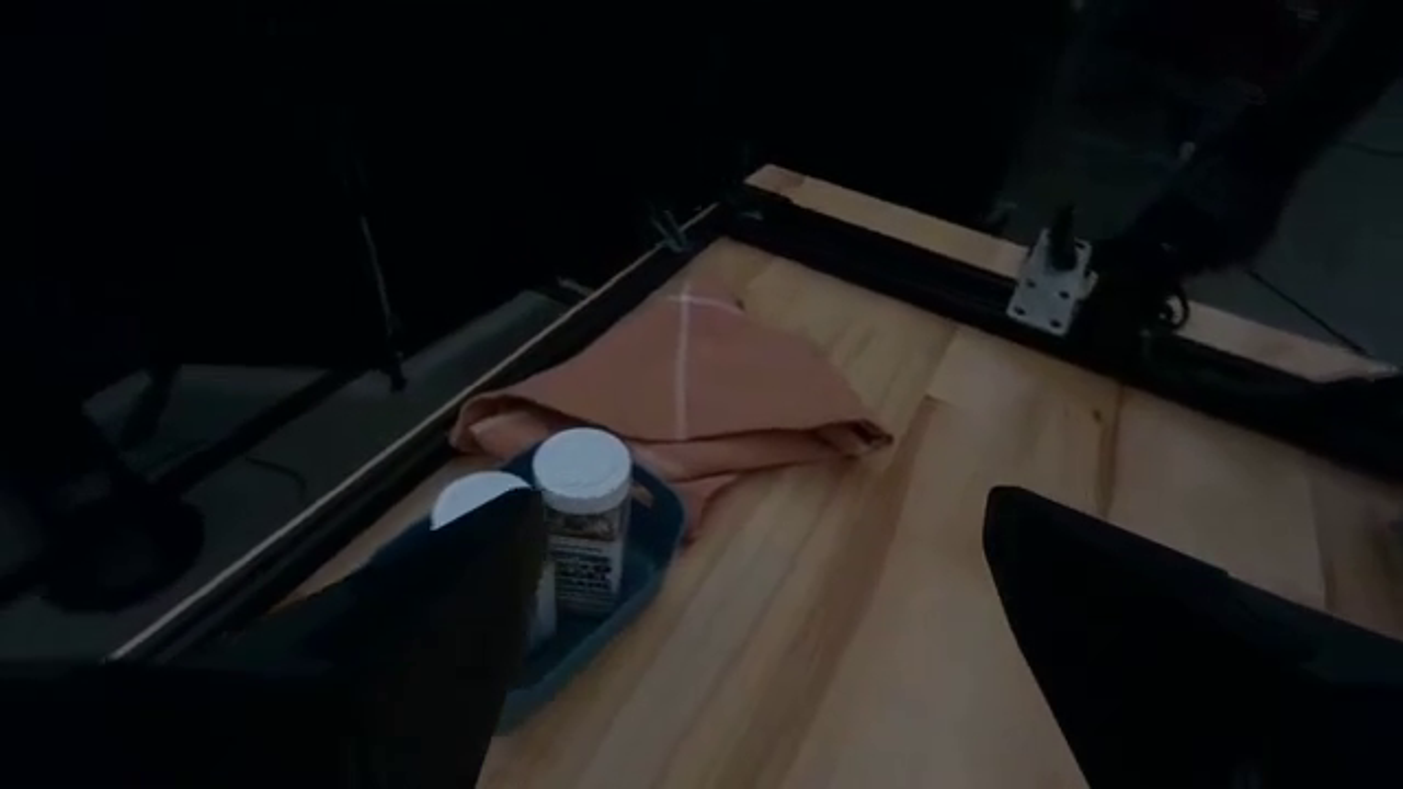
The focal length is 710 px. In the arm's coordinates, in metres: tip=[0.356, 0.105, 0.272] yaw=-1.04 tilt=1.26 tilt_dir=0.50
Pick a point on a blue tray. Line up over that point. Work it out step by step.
Blue tray: pixel (649, 533)
Going straight down, the gripper lands: below the image
Error right in the image ≈ -0.019 m
Error up in the image ≈ 0.198 m
Image right, in the arm's axes = (cos(yaw), sin(yaw)) = (cos(-1.04), sin(-1.04)) = (0.506, -0.862)
Image up, in the arm's axes = (-sin(yaw), cos(yaw)) = (0.862, 0.506)
Move = error right · image right + error up · image up = -0.019 · (0.506, -0.862) + 0.198 · (0.862, 0.506) = (0.161, 0.117) m
Target = tip + move = (0.356, 0.105) + (0.161, 0.117) = (0.517, 0.222) m
Distance to move = √(0.161² + 0.117²) = 0.199 m
Lined up to begin with (within 0.02 m)? 0.199 ≥ 0.02, so no
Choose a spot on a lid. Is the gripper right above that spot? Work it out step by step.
Lid: pixel (582, 463)
Going straight down, the gripper lands: below the image
Error right in the image ≈ -0.054 m
Error up in the image ≈ 0.170 m
Image right, in the arm's axes = (cos(yaw), sin(yaw)) = (cos(-1.04), sin(-1.04)) = (0.506, -0.862)
Image up, in the arm's axes = (-sin(yaw), cos(yaw)) = (0.862, 0.506)
Move = error right · image right + error up · image up = -0.054 · (0.506, -0.862) + 0.170 · (0.862, 0.506) = (0.119, 0.133) m
Target = tip + move = (0.356, 0.105) + (0.119, 0.133) = (0.475, 0.238) m
Distance to move = √(0.119² + 0.133²) = 0.178 m
Lined up (within 0.02 m)? 0.178 ≥ 0.02, so no
